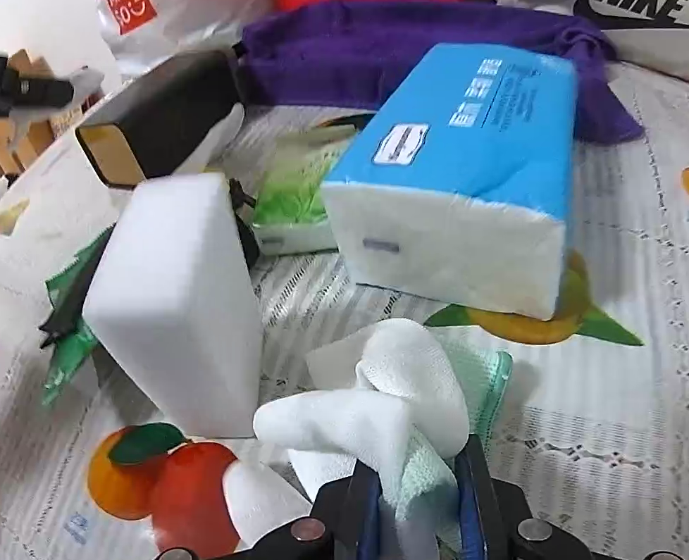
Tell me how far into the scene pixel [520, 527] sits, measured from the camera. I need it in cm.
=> Seen from the camera, pixel [520, 527] lies at a depth of 6.6 centimetres.
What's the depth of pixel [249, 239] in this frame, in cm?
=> The distance between the lens and pixel [249, 239] is 20.4 centimetres.
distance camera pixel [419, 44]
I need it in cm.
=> Seen from the camera, pixel [419, 44] lies at a depth of 37.8 centimetres.
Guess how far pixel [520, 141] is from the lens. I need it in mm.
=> In this image, the depth of pixel [520, 141] is roughly 146 millimetres.
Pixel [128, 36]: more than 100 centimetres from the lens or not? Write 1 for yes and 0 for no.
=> 0
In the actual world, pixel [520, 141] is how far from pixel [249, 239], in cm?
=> In the real scene, pixel [520, 141] and pixel [249, 239] are separated by 12.7 centimetres, point to point.
